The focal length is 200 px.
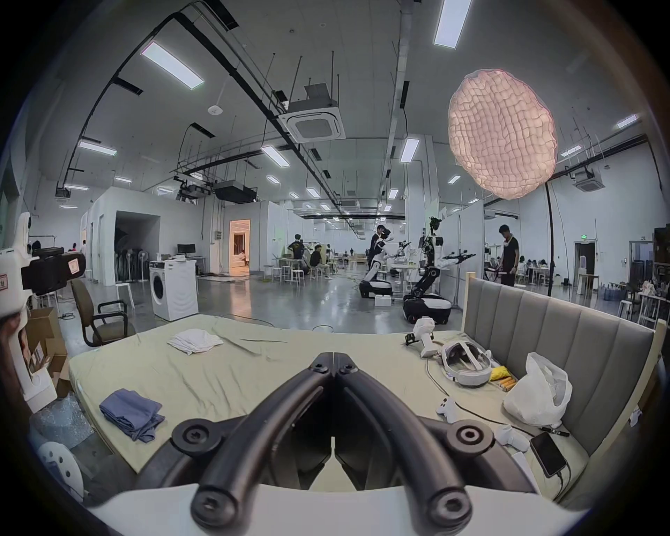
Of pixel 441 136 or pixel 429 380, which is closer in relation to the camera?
pixel 429 380

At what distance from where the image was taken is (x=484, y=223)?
7.304ft

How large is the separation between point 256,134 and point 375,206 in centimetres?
545.8

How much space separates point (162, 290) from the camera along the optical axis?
6.776 ft

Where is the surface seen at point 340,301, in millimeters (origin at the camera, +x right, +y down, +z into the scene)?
(115, 680, 4019)

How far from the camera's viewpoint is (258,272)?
7.257 metres

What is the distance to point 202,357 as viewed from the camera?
72.8 centimetres

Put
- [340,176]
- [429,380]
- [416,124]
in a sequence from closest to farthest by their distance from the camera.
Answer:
[429,380] < [416,124] < [340,176]

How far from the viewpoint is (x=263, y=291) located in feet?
15.670

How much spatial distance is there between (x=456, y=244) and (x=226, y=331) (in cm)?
376.1

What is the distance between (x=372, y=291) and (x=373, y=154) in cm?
579.0

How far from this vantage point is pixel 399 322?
2.704m

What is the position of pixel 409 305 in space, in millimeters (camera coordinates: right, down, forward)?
(1051, 531, 2659)

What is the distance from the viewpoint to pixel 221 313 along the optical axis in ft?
9.283

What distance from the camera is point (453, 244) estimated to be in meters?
3.423

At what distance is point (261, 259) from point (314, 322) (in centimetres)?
528.3

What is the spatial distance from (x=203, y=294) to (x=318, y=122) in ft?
14.376

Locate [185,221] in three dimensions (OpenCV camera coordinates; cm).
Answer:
(-598.7, -188.7, 634.3)

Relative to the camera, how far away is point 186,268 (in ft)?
7.778

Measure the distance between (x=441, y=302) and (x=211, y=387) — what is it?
281.3cm

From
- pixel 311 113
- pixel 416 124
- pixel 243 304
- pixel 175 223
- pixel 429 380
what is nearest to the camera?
pixel 429 380

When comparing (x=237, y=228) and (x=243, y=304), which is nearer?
(x=243, y=304)

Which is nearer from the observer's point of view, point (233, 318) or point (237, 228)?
point (233, 318)
